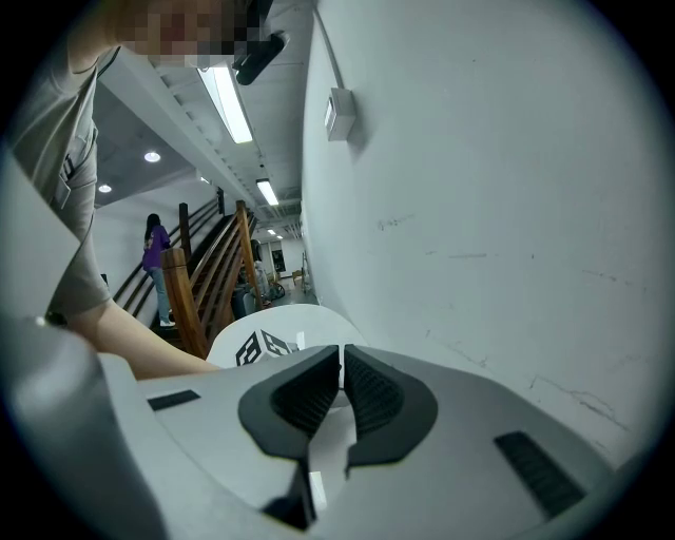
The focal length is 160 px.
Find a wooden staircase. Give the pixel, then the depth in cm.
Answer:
[207,275], 152.8 cm

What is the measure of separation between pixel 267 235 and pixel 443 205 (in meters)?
4.51

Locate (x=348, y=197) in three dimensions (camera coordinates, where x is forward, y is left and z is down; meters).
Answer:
(0.391, -0.024, -0.185)

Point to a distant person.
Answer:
(156, 248)

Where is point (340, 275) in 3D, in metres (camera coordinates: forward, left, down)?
(0.671, -0.004, 0.028)

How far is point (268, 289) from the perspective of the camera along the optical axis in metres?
3.79

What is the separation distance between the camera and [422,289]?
0.19 m

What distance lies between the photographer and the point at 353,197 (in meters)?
0.36

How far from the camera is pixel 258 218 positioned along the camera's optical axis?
3.87 meters

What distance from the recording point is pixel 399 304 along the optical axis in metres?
0.25

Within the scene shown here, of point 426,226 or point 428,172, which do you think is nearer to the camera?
point 428,172

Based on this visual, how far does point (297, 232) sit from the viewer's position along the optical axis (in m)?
4.22

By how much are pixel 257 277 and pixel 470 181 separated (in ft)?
12.31

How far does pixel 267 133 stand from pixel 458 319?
2.41m

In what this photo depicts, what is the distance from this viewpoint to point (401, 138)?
15.7 cm

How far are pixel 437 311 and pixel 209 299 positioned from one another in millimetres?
2099

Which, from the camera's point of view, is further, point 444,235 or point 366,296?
point 366,296

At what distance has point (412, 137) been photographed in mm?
139

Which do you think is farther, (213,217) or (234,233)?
(213,217)
